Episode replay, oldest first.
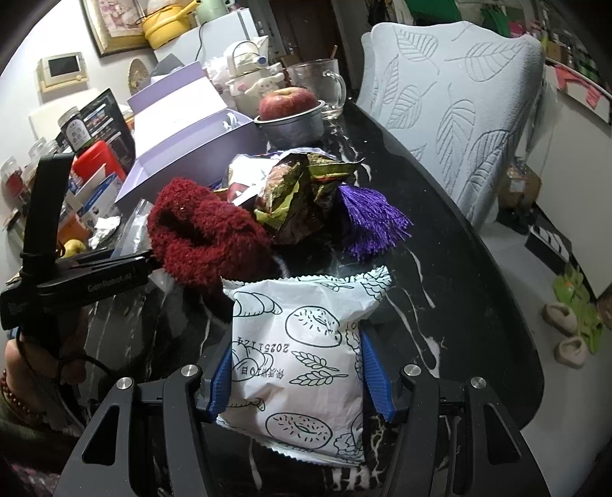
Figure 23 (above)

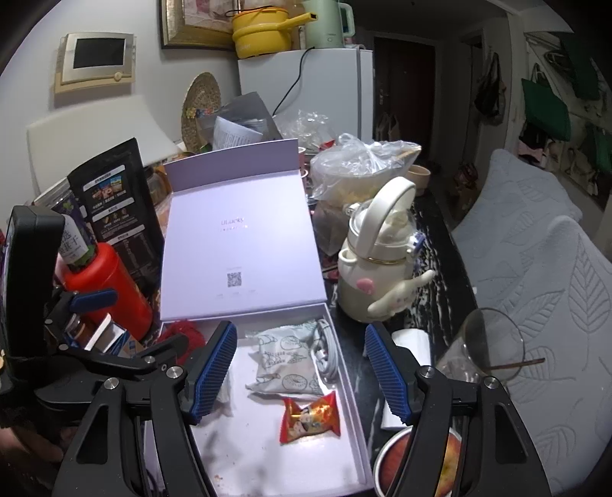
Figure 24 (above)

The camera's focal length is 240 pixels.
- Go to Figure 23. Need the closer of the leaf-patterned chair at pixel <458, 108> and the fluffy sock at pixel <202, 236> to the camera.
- the fluffy sock
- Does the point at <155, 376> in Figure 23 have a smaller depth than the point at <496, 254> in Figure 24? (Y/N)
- Y
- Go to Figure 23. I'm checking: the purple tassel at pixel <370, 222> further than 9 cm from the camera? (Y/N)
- Y
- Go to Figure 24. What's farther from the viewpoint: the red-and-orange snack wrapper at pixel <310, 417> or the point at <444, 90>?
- the point at <444, 90>
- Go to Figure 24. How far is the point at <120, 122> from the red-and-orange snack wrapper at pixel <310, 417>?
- approximately 67.0 cm
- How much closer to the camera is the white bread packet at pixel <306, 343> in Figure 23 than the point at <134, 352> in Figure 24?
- 16.3 cm
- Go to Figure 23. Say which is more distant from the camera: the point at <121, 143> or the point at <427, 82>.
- the point at <121, 143>
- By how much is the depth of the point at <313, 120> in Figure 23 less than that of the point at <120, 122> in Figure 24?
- 10.2 cm
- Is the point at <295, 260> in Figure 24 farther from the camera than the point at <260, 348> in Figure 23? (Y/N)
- Y
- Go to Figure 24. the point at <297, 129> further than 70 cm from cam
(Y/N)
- N
